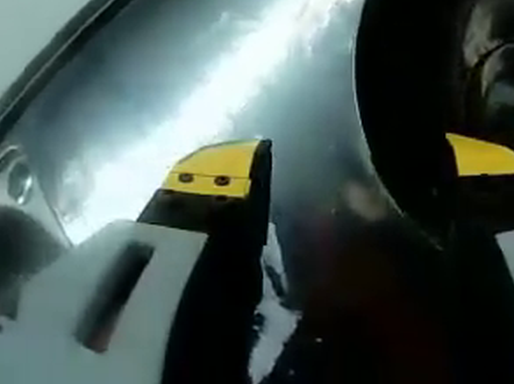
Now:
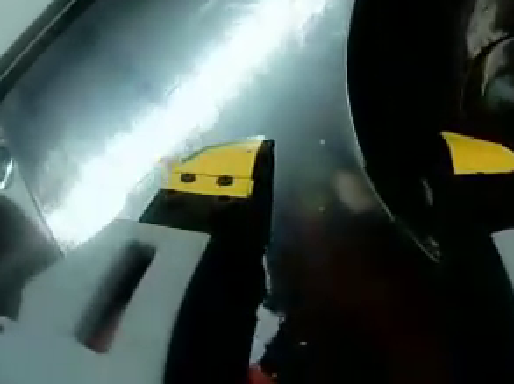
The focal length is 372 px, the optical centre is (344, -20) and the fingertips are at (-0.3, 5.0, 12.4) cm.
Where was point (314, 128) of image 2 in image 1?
[323, 136]
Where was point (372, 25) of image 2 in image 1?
[378, 37]
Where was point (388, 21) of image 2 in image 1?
[391, 36]
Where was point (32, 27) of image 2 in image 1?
[46, 45]
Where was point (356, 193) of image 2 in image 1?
[367, 203]
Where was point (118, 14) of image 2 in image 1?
[130, 32]
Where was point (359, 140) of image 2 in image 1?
[369, 147]
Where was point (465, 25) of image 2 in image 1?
[462, 36]
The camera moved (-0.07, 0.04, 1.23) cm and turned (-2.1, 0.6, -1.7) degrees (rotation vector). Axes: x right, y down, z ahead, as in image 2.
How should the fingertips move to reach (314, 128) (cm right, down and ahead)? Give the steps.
In image 1: (323, 136)
Lens distortion: small
With the camera's turn undone = (323, 136) rotated by (2.1, -0.6, 1.7) degrees = (315, 120)
Disparity in y = 120 - 128 = -8 px, too small to triangulate
Depth: about 19.4 cm
Right of the camera: about -1.6 cm
Down from the camera: about 8.2 cm
From the fingertips = (right, down, depth) - fingertips = (-1.6, 8.2, 19.4) - (-0.3, 5.0, 12.4) = (-1.3, 3.2, 7.0) cm
Between the fingers? no
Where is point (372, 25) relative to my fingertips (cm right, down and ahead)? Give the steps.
In image 1: (378, 37)
Lens distortion: small
With the camera's turn undone = (378, 37) rotated by (2.1, -0.6, 1.7) degrees = (372, 24)
Disparity in y = 24 - 25 = -1 px, too small to triangulate
Depth: about 13.3 cm
Right of the camera = (x - centre x) * depth / focal length = (372 - 344) * 13.3 / 372 = 1.0 cm
Down from the camera = (y - centre y) * depth / focal length = (25 - (-20)) * 13.3 / 372 = 1.6 cm
From the fingertips = (right, down, depth) - fingertips = (1.0, 1.6, 13.3) - (-0.3, 5.0, 12.4) = (1.3, -3.4, 0.9) cm
Between the fingers? no
